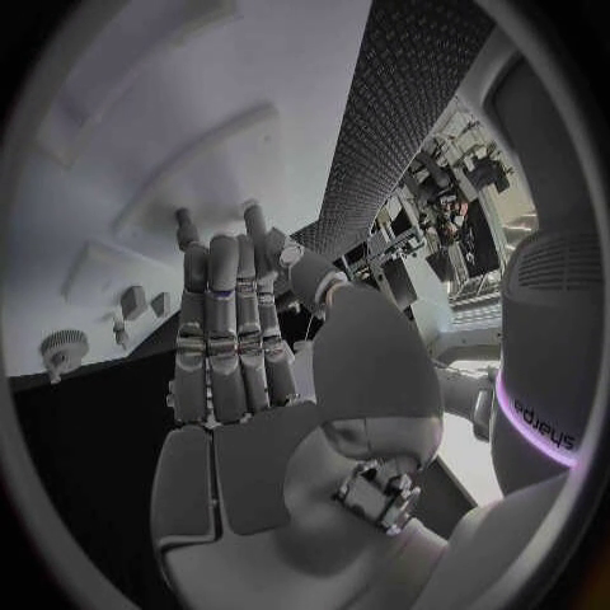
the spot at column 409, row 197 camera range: 210 centimetres
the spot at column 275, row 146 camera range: 9 centimetres
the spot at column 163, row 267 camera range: 12 centimetres
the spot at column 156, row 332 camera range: 23 centimetres
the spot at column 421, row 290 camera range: 280 centimetres
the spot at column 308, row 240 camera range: 29 centimetres
